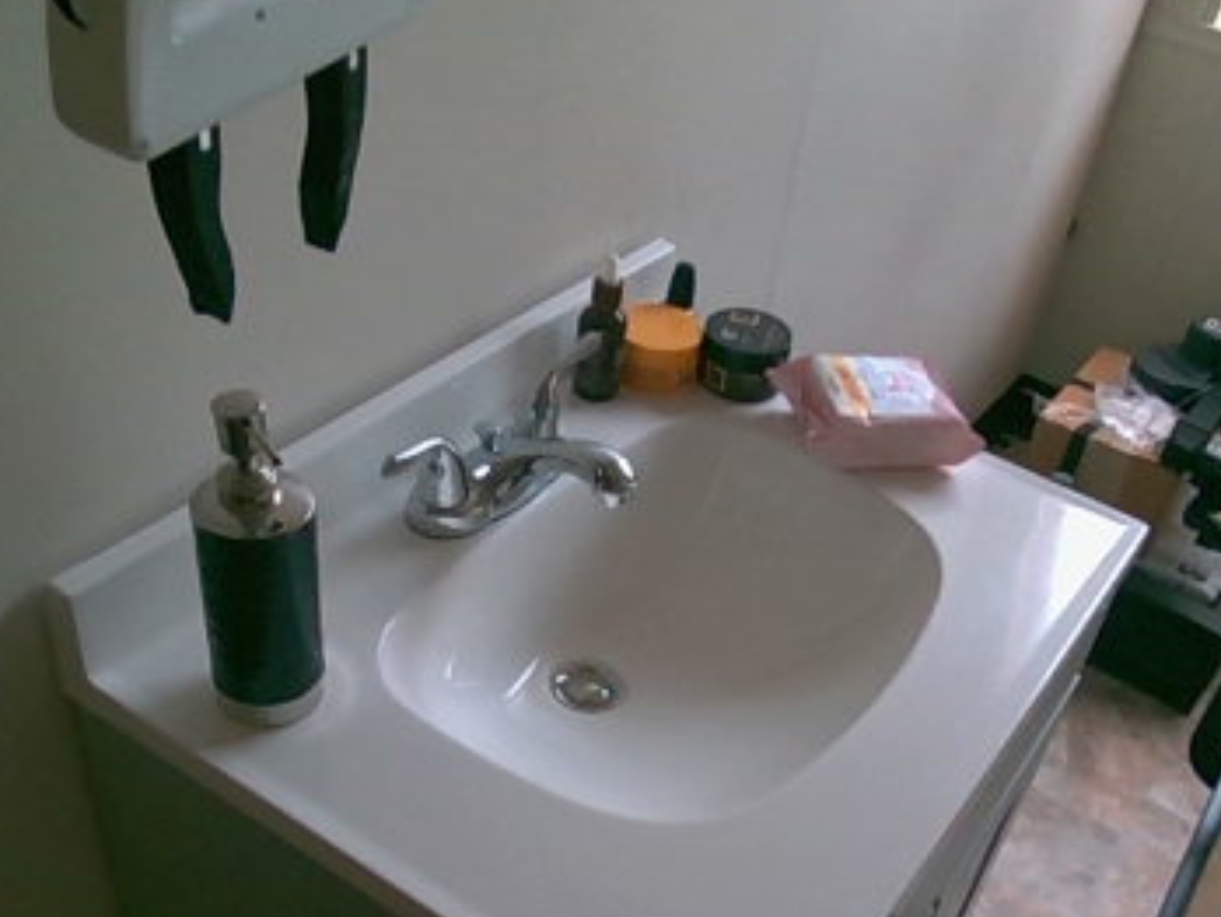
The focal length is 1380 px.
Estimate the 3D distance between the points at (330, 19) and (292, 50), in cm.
2.7
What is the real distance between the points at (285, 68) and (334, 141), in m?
0.071
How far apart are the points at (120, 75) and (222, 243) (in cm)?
10.7
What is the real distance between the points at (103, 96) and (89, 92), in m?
0.006
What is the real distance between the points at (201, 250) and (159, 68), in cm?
9.3
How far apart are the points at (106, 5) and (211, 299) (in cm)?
14.8
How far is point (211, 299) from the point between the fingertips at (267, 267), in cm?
5.1
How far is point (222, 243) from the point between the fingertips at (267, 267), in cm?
5.8
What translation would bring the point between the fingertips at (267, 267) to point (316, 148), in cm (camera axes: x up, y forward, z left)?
5.5, -0.4, -2.4
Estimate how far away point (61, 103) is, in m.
0.505
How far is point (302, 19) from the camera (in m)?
0.564
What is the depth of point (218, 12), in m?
0.519
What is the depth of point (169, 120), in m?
0.520
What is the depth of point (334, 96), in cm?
62.3
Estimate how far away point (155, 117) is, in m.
0.513
